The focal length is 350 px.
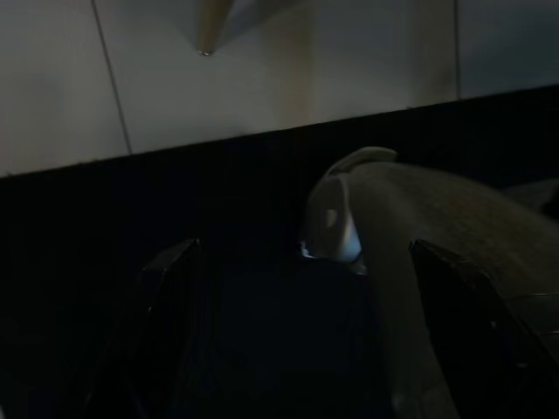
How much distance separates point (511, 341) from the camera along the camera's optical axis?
68mm

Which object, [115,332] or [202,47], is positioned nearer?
[115,332]

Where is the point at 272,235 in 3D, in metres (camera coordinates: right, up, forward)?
(-0.011, -0.036, 0.503)

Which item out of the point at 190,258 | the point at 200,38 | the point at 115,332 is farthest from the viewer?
the point at 200,38

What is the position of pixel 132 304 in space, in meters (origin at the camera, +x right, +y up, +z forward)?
(-0.031, -0.020, 0.074)

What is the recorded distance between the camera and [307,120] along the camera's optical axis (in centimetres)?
49.3

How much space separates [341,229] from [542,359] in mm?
233

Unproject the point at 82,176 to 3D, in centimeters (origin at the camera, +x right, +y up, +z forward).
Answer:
(-25.9, 4.4, 45.6)

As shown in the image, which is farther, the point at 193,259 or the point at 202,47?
the point at 202,47

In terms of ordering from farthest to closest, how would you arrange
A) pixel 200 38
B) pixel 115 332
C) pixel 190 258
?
pixel 200 38, pixel 190 258, pixel 115 332

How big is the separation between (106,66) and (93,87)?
0.032 metres

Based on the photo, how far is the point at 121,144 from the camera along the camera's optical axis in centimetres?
45.5

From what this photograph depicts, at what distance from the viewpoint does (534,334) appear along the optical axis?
0.069 metres

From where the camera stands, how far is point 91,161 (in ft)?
1.479

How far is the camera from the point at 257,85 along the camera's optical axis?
470mm

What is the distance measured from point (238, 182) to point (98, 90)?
0.211 metres

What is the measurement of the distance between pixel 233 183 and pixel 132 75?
18.8 centimetres

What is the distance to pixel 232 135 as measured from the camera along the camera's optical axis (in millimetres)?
477

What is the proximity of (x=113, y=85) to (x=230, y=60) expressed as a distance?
152mm

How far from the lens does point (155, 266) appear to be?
8.5 centimetres

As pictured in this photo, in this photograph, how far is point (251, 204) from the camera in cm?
49.7

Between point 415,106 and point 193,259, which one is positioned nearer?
point 193,259

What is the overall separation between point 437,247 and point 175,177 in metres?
0.425
